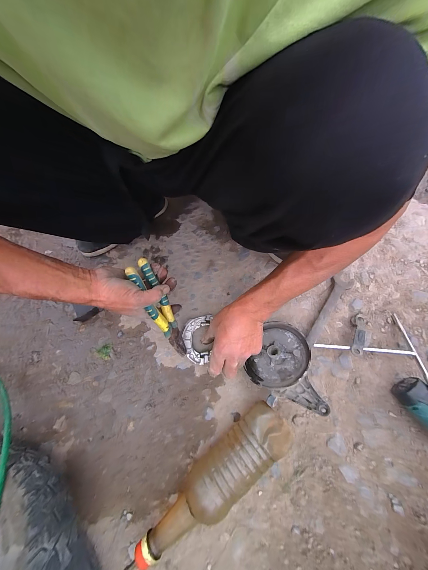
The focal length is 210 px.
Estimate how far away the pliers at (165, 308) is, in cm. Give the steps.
Edges: (134, 267), (184, 355)
Real size parallel to the image plane ≈ 17.4 cm
Apparent size = √((184 - 134)² + (355 - 267)²) = 101 px
Depth = focal length · real size / apparent size = 210 · 17.4 / 101 = 36.2 cm
